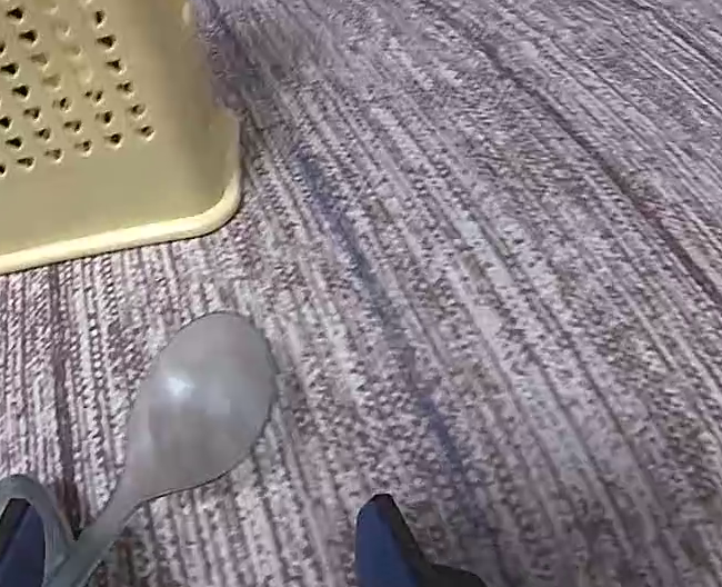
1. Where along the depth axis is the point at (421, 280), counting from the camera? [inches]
about 6.9 inches
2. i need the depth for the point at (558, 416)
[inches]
about 5.8 inches
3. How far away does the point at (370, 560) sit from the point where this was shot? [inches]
about 4.4 inches
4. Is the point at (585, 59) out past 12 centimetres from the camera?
yep
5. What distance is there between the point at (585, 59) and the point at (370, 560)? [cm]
about 19.8 centimetres
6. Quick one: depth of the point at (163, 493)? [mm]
about 138 millimetres
